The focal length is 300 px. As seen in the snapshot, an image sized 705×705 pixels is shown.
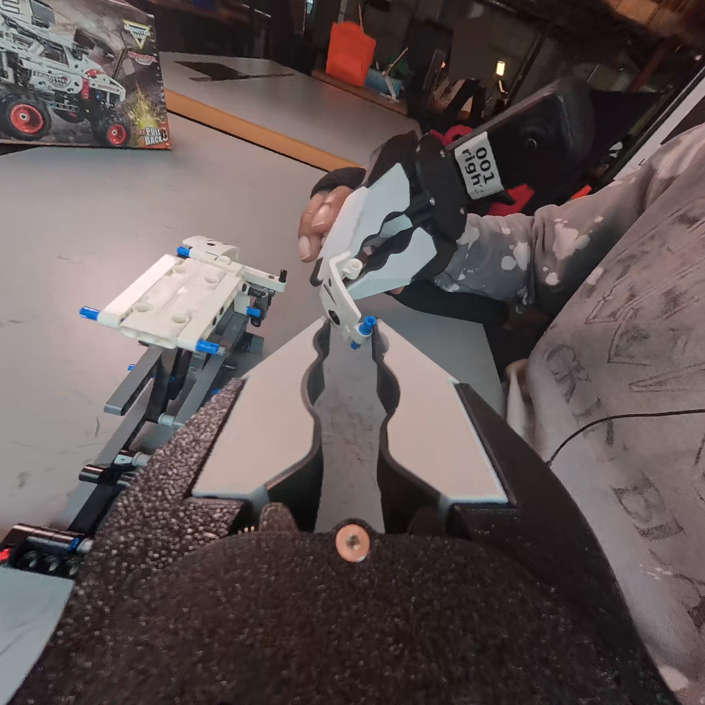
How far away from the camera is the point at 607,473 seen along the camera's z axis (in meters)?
0.188

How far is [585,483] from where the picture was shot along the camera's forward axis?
19.7 cm

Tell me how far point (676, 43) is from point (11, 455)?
7.056 meters

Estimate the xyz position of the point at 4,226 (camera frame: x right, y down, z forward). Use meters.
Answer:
(-0.301, -0.110, 0.256)

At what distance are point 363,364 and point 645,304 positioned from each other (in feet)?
0.693

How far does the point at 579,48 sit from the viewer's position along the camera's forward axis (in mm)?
4200

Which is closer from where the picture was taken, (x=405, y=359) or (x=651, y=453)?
(x=405, y=359)

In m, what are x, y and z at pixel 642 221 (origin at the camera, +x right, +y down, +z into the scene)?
(0.242, -0.109, 0.246)

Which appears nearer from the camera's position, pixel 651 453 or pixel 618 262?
pixel 651 453

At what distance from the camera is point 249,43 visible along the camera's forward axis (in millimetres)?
3164

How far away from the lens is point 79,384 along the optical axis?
0.612ft

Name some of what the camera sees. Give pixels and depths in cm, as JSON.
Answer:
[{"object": "grey table", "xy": [114, 198], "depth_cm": 33.2}, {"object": "paint-flecked sleeve", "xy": [534, 244], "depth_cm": 36.8}]

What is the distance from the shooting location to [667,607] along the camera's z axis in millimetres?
147

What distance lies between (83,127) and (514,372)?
23.32 inches

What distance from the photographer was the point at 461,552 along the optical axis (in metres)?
0.050

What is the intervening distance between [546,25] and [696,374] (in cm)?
654.7

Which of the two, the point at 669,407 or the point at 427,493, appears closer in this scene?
the point at 427,493

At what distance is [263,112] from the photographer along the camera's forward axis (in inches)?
25.44
